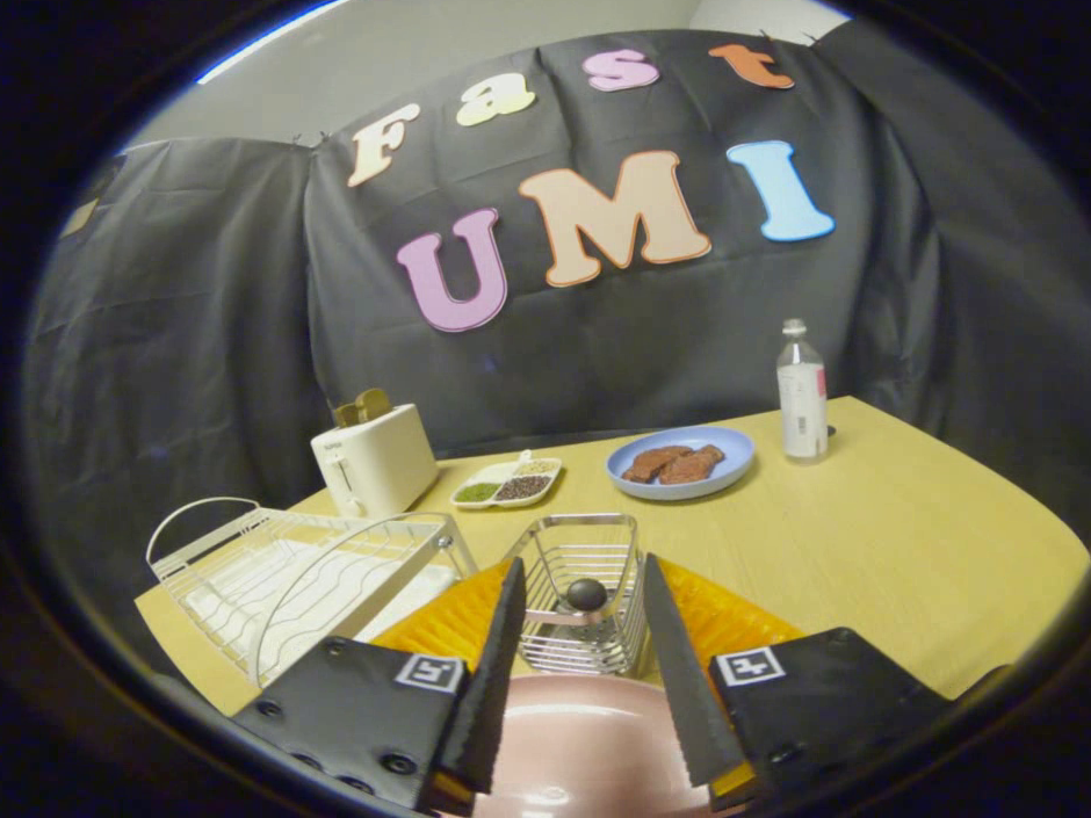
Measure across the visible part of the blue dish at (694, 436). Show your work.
Real size: about 20.0 cm
Edge pixels: (609, 475), (754, 451)
Size in pixels = sqrt((754 - 609)^2 + (475 - 451)^2) = 147 px
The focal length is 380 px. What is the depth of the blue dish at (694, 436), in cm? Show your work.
Depth = focal length * real size / size in pixels = 380 * 20.0 / 147 = 51.7 cm
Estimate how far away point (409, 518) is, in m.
0.531
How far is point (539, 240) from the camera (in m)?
0.736
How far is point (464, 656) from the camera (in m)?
0.079
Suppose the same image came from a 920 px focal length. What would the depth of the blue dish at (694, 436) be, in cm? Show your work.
Depth = focal length * real size / size in pixels = 920 * 20.0 / 147 = 125.2 cm
